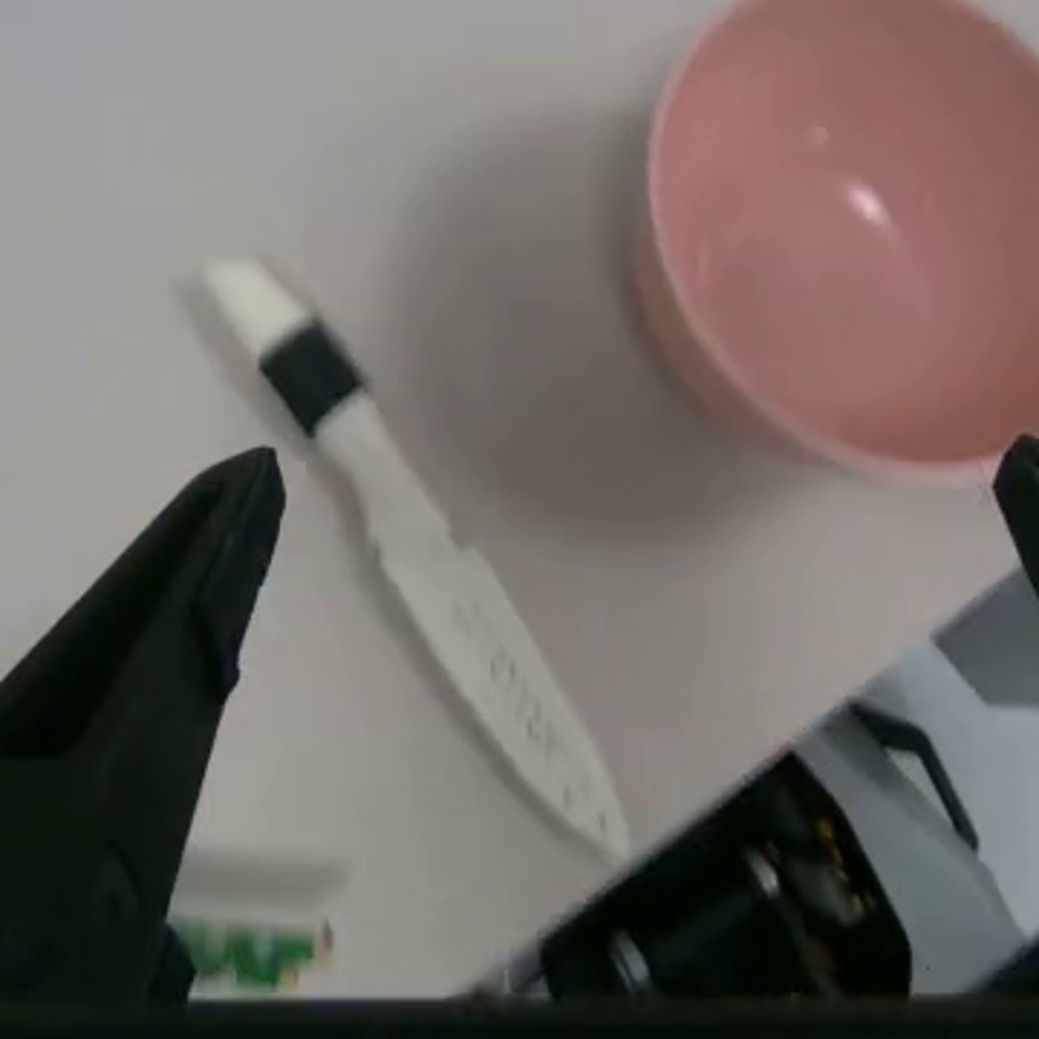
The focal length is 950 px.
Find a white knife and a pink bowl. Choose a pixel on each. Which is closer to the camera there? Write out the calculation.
White knife: pixel (428, 564), depth: about 28.6 cm
Pink bowl: pixel (878, 223), depth: about 33.0 cm
Compare the depths: 28.6 < 33.0
Closer: white knife
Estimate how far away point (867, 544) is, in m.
0.331
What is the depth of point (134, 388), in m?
0.282
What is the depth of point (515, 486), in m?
0.305
